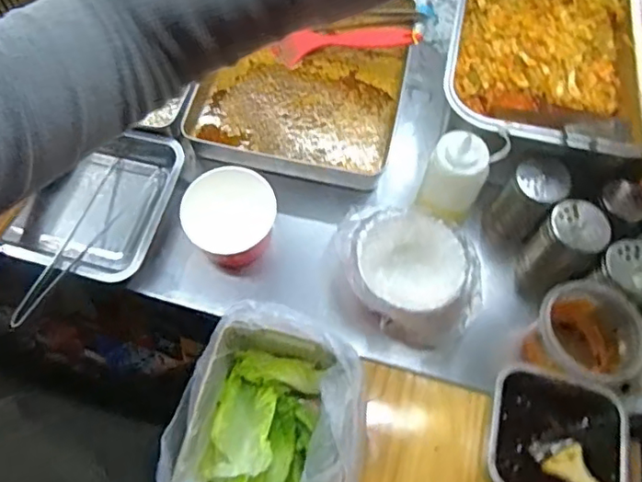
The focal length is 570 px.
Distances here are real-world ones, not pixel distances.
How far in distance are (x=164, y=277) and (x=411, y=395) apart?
1.082ft

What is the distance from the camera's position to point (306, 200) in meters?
0.790

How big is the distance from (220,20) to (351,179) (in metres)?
0.535

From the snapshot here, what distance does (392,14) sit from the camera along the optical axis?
84.9 cm

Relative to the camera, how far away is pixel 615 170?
69.0 centimetres

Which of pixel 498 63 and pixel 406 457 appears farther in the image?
pixel 498 63

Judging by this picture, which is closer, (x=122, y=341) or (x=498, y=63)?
(x=498, y=63)

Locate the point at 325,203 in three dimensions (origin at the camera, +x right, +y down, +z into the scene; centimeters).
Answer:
(0.4, -5.5, 78.5)

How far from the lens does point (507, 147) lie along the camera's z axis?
25.36 inches

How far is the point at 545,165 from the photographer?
704mm

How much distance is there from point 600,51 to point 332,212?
1.493 feet

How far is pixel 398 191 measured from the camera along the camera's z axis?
81.4 cm

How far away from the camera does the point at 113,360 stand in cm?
99.8

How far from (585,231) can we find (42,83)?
590mm

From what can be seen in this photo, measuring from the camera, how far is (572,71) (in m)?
0.804

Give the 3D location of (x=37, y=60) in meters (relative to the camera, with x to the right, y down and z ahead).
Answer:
(-0.131, -0.083, 0.241)

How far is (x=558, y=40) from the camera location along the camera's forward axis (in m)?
0.816

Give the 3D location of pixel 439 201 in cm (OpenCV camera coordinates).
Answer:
(14.2, -5.2, 71.3)

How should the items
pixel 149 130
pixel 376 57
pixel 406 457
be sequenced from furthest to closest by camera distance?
pixel 376 57, pixel 149 130, pixel 406 457

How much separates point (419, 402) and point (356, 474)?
0.362 ft

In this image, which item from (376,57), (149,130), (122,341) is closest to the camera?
(149,130)

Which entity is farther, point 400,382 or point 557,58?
point 557,58

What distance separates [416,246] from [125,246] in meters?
0.379
